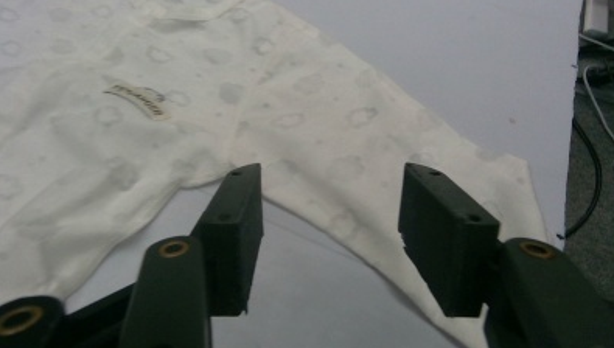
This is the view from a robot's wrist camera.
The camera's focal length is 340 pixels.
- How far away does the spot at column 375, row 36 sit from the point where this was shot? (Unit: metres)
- 0.234 m
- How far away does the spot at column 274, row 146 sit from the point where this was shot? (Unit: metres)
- 0.184 m
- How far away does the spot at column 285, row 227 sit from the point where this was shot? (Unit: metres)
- 0.163 m
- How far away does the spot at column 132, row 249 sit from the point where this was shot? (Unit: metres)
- 0.156 m
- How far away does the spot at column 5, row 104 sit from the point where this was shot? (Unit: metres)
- 0.189 m
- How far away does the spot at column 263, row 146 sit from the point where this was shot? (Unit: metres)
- 0.184 m
